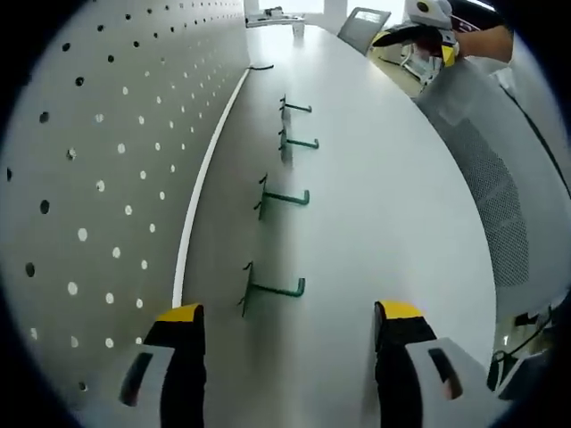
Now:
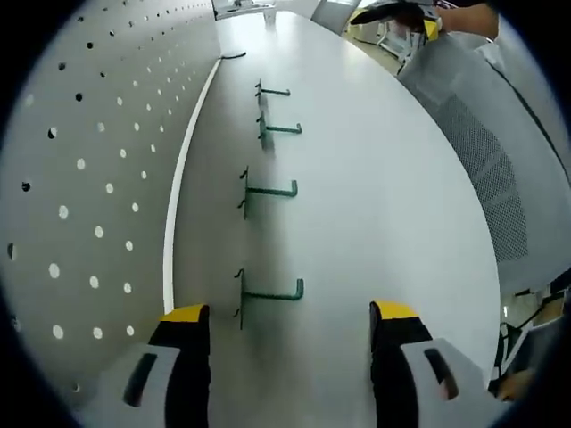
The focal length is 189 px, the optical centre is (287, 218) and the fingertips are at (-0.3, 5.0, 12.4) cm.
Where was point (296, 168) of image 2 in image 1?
[310, 179]
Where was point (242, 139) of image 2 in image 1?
[264, 147]
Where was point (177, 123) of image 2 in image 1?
[206, 127]
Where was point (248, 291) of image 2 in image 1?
[254, 283]
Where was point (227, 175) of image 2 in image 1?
[248, 178]
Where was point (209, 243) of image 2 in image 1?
[223, 237]
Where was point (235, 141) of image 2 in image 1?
[257, 147]
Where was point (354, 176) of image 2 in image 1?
[363, 191]
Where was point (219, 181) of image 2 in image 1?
[240, 183]
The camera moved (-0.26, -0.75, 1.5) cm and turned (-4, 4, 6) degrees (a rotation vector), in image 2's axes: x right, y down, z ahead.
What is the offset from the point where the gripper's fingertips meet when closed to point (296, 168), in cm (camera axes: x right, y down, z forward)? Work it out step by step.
Match in image 1: (310, 179)
Lens distortion: small
With the camera's turn undone = (310, 179) rotated by (4, -4, -6) degrees = (292, 164)
Shift in x = 292 - 296 = -4 px, too small to triangulate
Estimated depth ≈ 16.2 cm
Right of the camera = (x - centre x) * depth / focal length = (296 - 287) * 16.2 / 189 = 0.8 cm
Down from the camera = (y - centre y) * depth / focal length = (168 - 218) * 16.2 / 189 = -4.3 cm
Offset = (right, down, depth) - fingertips = (0.8, -4.3, 16.2) - (-0.3, 5.0, 12.4) = (1.1, -9.3, 3.8) cm
Would closing now pinch that exact spot? no
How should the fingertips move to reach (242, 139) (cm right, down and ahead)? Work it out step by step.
Match in image 1: (264, 147)
Lens distortion: small
With the camera's turn undone = (264, 147) rotated by (4, -4, -6) degrees = (241, 134)
Shift in y = 134 - 139 = -5 px, too small to triangulate
Estimated depth ≈ 17.6 cm
Right of the camera ≈ -4.6 cm
Down from the camera ≈ -8.0 cm
Offset = (right, down, depth) - fingertips = (-4.6, -8.0, 17.6) - (-0.3, 5.0, 12.4) = (-4.3, -13.0, 5.2) cm
Would closing now pinch that exact spot? no
